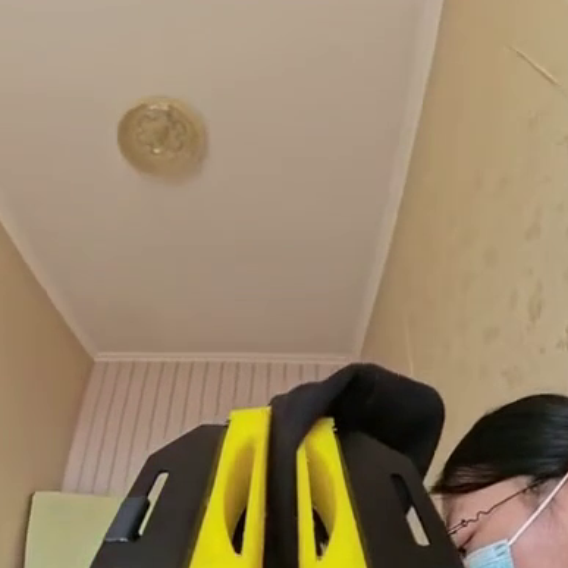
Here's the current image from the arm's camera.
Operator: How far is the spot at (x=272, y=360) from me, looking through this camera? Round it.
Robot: 4.2 m
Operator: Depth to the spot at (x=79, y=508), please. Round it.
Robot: 2.8 m
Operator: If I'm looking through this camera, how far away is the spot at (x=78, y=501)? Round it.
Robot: 2.9 m
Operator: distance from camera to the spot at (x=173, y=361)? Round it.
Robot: 4.2 m
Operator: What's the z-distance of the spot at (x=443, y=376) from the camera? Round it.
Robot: 1.8 m
